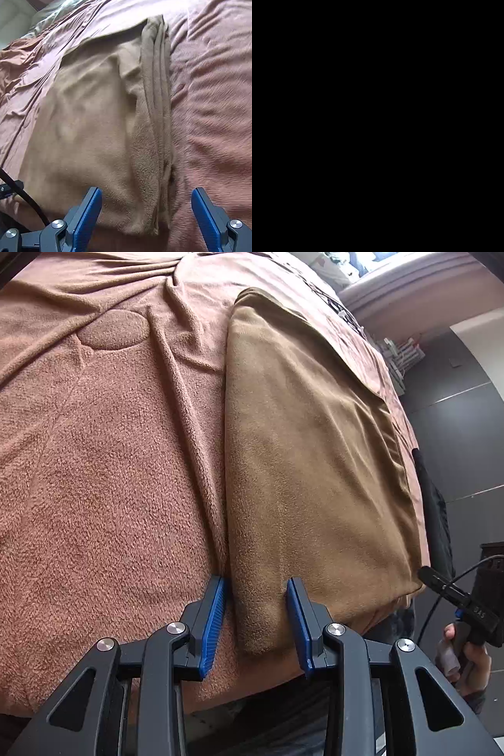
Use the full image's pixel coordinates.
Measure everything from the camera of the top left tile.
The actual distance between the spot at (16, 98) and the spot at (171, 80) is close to 66cm.
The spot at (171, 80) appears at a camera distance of 23cm.
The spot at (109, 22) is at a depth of 47cm.
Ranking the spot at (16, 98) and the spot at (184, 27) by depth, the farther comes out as the spot at (16, 98).
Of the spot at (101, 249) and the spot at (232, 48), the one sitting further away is the spot at (232, 48).
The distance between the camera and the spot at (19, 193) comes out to 20cm.
